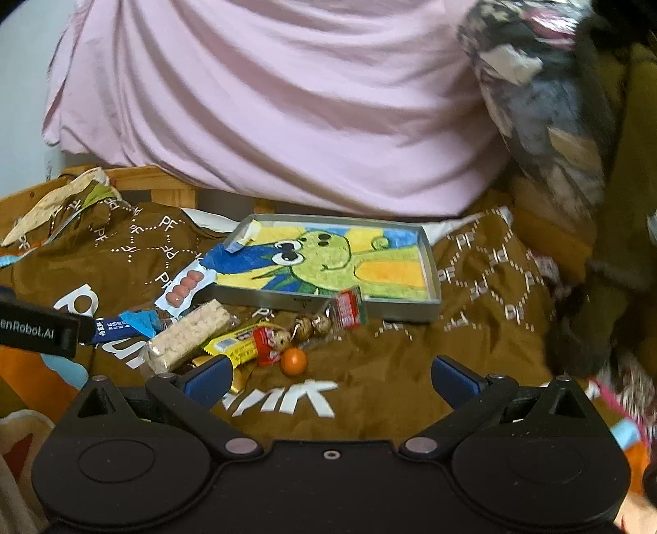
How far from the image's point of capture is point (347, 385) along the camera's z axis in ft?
0.941

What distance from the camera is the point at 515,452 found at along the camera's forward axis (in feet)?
0.157

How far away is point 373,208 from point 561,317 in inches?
15.92

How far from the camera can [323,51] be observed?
0.520m

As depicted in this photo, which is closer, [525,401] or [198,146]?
[525,401]

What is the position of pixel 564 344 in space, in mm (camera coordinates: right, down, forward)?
(262, 69, 269)

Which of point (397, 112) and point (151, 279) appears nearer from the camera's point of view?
point (151, 279)

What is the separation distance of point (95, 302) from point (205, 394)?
0.366 m

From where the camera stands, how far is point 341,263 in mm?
525

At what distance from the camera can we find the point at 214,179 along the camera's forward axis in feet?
1.913

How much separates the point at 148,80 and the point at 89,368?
61.8cm

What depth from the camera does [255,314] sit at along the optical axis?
41.2 cm

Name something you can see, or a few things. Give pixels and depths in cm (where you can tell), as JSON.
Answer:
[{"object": "metal tray", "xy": [430, 262], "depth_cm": 48.4}, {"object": "orange ball", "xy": [294, 362], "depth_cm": 33.3}, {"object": "yellow packet", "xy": [234, 345], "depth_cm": 32.7}, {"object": "sausage pack", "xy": [184, 288], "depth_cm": 38.8}, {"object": "rice bar", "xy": [189, 334], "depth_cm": 30.6}, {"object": "brown coat", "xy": [632, 164]}]

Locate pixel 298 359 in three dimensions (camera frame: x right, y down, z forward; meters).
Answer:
(-0.038, 0.084, 0.335)

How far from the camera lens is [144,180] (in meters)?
0.595

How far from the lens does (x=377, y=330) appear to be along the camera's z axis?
38.9cm

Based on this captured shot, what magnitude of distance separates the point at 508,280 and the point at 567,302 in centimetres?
10.0

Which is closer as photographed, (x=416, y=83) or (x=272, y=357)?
(x=272, y=357)
